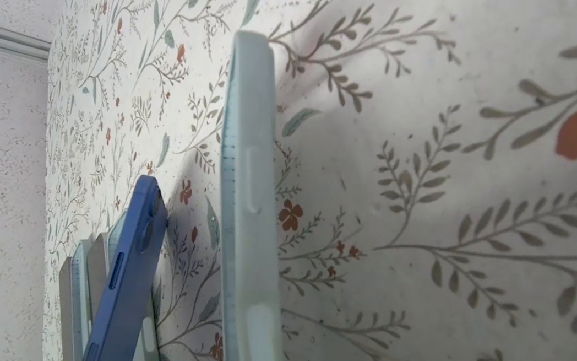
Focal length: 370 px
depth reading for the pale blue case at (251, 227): 3.5 in
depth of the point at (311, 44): 6.5 in
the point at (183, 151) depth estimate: 9.8 in
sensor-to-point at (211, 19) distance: 9.3 in
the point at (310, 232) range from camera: 6.1 in
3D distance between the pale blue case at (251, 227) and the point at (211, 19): 7.2 in
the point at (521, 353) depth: 3.7 in
